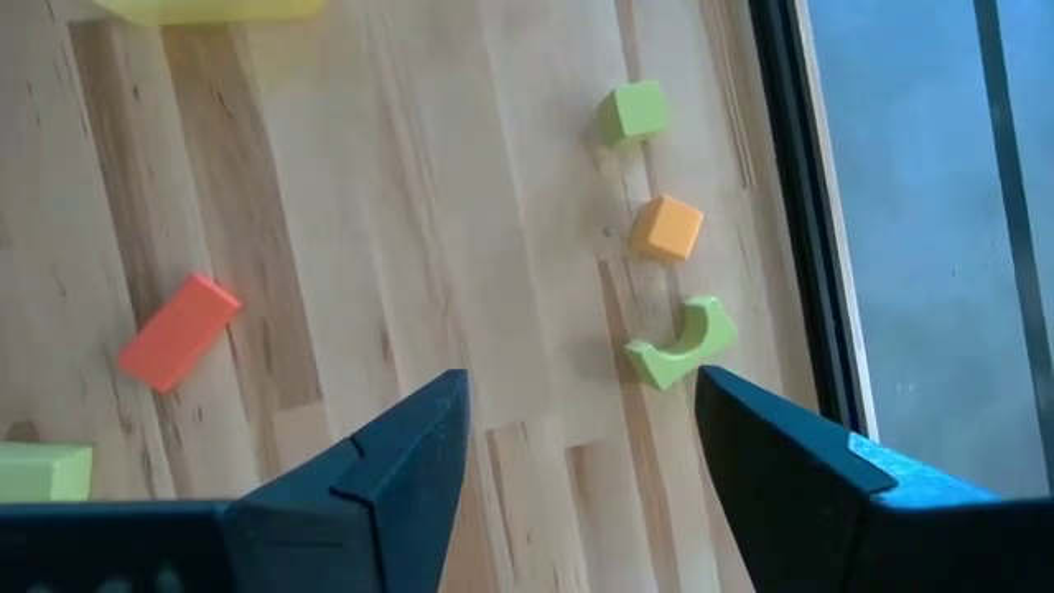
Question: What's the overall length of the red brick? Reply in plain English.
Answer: Along its longest axis, the red brick measures 64 millimeters.

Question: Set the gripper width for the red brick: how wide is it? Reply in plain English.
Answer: To grasp the red brick, the gripper must open about 33 millimeters.

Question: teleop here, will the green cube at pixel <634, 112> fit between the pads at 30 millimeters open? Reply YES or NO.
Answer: NO.

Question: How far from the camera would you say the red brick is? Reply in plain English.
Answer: The z-distance from the camera to the red brick is 282 millimeters.

